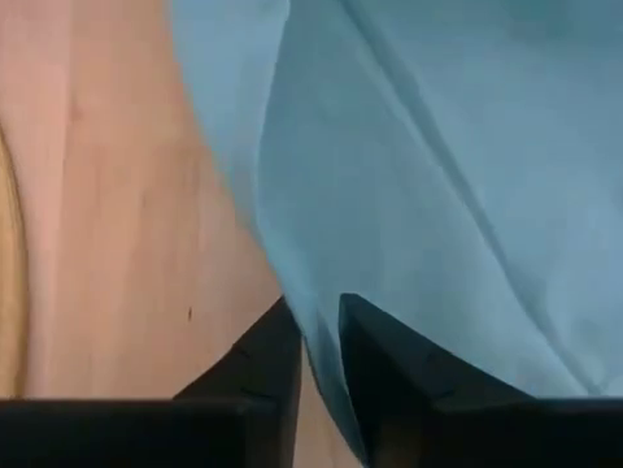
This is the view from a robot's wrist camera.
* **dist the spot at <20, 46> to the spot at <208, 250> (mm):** 98
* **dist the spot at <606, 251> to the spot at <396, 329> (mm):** 93
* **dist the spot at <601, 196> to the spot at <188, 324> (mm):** 135
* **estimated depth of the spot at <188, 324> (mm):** 123
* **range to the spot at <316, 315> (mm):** 120
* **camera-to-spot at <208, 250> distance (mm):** 127
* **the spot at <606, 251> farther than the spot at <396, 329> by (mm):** 53
